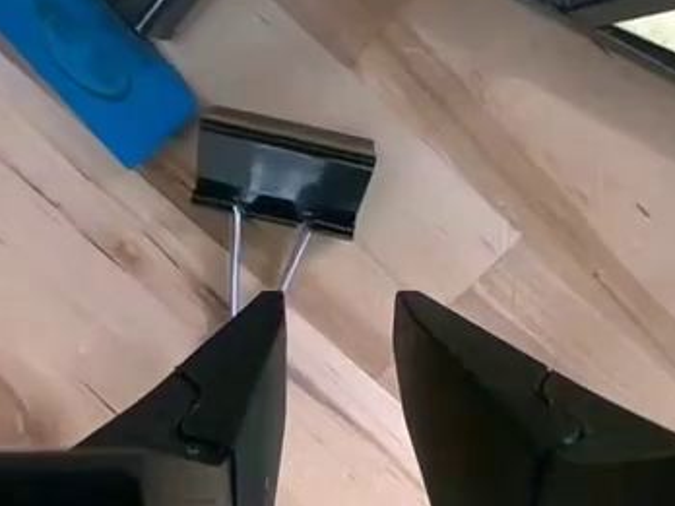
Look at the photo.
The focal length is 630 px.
> The blue block at (78, 35): left or right of the hand?
left
> How deep is the blue block at (78, 35) relative to the fingertips, in the gripper's pointing direction (cm)? Number only.
2.5
> Is moving up or moving down in the wrist cam view what aims the gripper at the blue block at (78, 35)?
up
